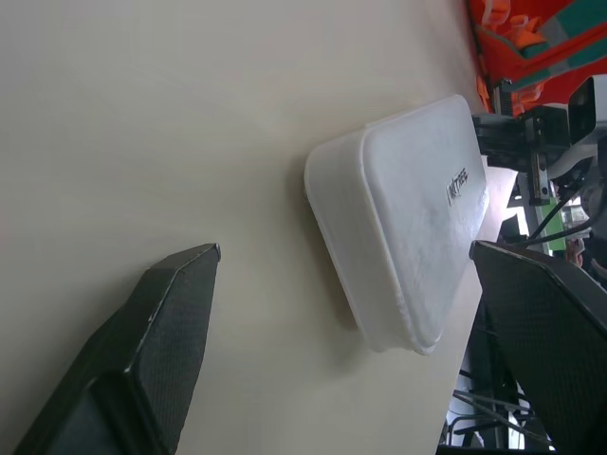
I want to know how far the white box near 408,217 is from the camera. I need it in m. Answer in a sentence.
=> The depth is 0.121 meters.
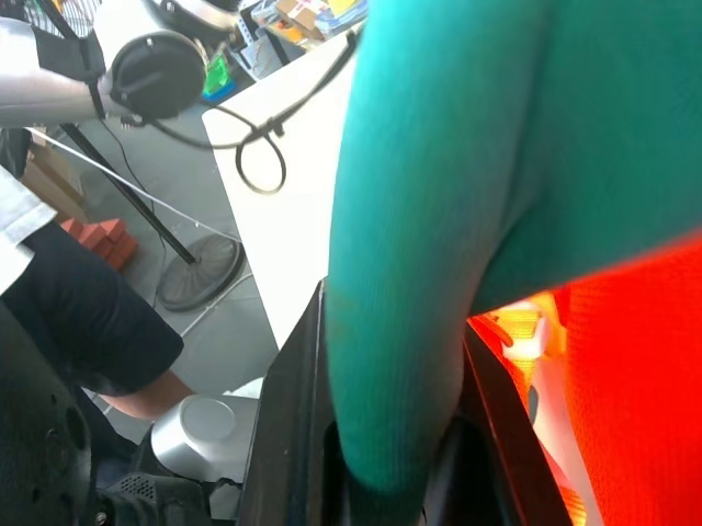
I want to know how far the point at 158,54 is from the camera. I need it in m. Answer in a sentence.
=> The depth is 0.281 meters.
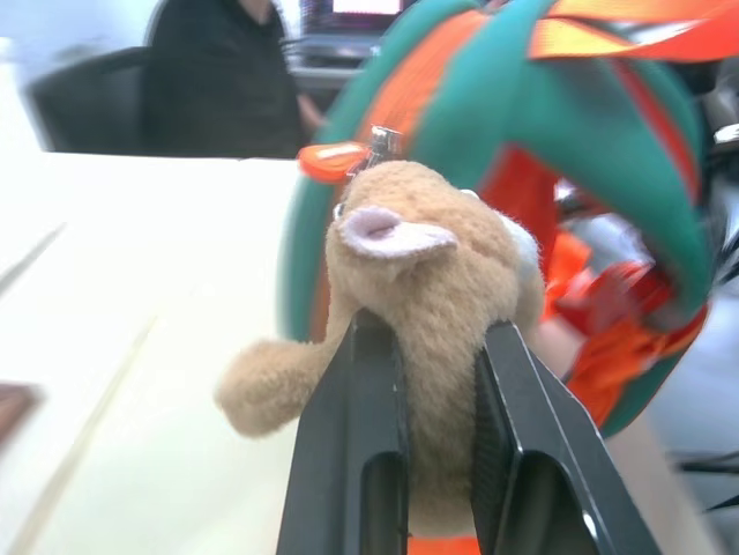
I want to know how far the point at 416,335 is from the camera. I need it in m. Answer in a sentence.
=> The depth is 0.074 meters.
